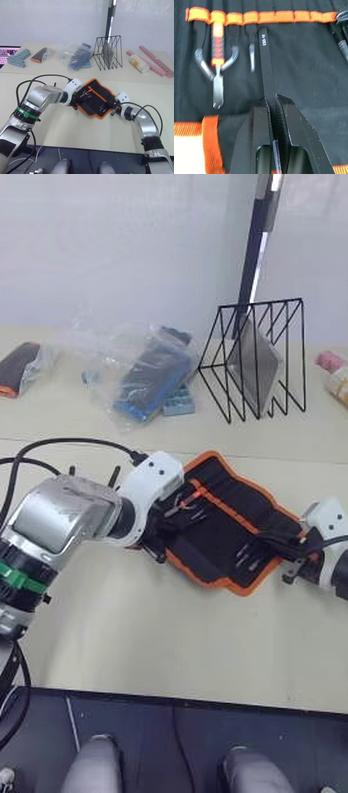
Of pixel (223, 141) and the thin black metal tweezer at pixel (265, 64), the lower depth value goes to pixel (223, 141).
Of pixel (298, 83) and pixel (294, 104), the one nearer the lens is pixel (294, 104).
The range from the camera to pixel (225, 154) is 10.5 centimetres.
